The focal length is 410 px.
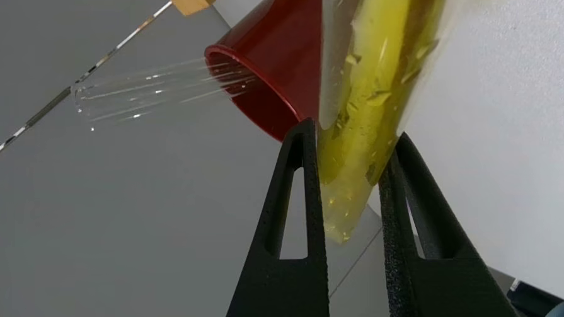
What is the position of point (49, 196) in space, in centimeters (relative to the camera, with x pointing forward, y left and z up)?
(37.7, 20.6, -3.4)

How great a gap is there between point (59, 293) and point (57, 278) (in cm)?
1.5

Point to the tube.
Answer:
(380,51)

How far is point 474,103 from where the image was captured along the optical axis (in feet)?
0.813

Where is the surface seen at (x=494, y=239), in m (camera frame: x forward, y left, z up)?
(0.375, -0.204, -0.077)

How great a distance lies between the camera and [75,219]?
0.392 m

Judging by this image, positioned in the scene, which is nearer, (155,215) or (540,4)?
(540,4)

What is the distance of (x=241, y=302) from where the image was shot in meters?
0.075

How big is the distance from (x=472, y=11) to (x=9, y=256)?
0.410 m

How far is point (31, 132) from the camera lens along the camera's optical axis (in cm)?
36.0

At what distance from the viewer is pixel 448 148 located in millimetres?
310

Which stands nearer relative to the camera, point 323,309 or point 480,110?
point 323,309

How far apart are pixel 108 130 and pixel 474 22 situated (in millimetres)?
324

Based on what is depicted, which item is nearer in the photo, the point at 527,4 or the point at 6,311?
the point at 527,4

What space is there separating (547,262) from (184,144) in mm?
358

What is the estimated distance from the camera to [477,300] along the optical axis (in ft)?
0.228

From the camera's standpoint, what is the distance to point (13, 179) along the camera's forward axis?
36.1 cm

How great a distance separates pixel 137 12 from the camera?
0.377 meters
